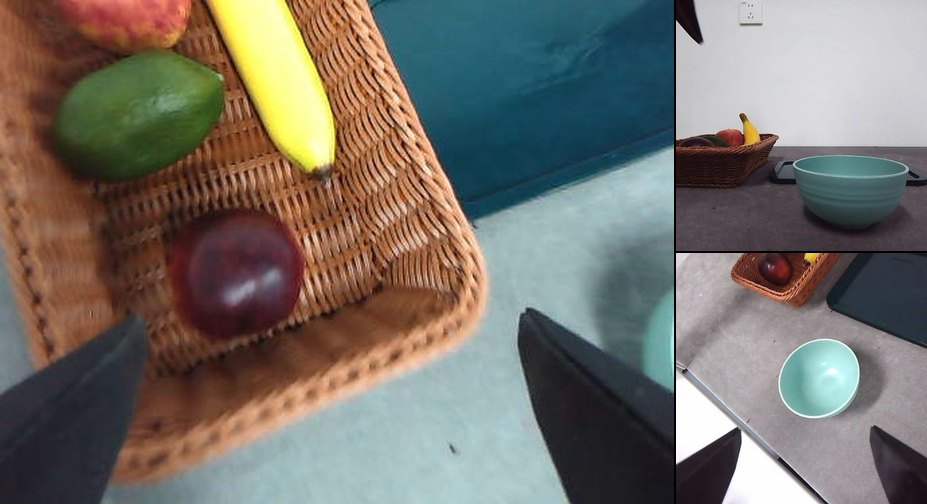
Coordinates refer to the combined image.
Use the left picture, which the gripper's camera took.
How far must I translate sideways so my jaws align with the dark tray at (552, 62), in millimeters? right: 144 mm
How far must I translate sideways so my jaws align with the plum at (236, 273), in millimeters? left: 43 mm
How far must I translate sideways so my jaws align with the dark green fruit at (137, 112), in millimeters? left: 92 mm
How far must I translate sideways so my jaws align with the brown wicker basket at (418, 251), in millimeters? right: 41 mm
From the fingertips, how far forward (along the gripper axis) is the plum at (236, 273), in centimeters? 12.6 cm
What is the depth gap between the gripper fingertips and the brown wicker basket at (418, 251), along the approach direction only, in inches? 6.8 in
